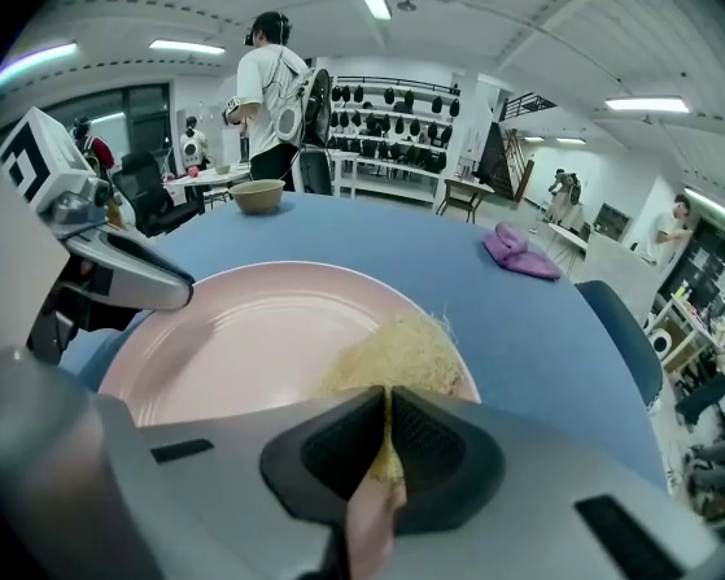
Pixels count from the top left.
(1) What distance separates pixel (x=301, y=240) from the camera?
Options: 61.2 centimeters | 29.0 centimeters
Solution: 29.0 centimeters
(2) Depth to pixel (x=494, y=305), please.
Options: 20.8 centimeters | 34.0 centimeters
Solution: 20.8 centimeters
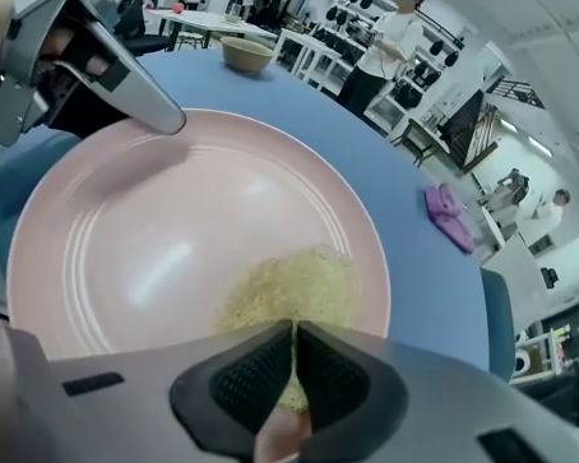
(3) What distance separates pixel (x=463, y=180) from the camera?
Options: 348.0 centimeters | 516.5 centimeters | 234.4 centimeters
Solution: 348.0 centimeters
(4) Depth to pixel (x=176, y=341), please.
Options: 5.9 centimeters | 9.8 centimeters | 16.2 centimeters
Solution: 9.8 centimeters
